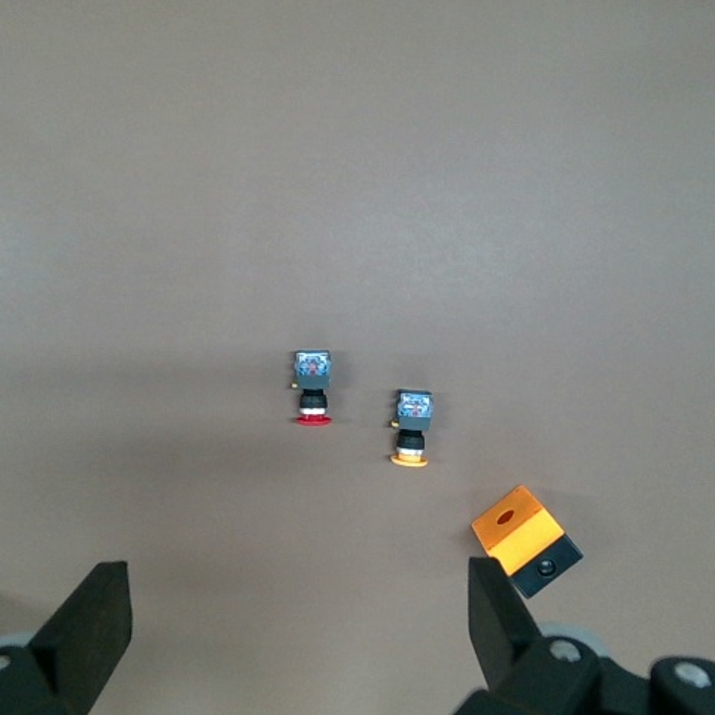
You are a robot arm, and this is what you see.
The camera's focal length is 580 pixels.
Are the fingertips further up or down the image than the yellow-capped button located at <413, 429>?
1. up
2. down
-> 2
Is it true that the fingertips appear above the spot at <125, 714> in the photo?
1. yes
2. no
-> 1
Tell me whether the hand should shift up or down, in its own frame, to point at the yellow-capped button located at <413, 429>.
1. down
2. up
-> 1
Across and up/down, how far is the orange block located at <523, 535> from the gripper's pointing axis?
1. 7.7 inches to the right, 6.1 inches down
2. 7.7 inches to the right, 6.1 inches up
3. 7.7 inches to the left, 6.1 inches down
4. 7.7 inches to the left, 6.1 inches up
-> 1
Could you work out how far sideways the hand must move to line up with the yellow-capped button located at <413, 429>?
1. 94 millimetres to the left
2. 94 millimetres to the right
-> 2
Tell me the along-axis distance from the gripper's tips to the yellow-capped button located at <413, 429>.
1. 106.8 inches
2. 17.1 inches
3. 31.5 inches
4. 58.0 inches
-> 2
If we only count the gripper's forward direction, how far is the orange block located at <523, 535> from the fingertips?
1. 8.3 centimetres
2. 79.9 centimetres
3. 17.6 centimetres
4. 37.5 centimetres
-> 4
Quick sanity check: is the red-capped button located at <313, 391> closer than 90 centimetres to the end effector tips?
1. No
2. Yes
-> 2
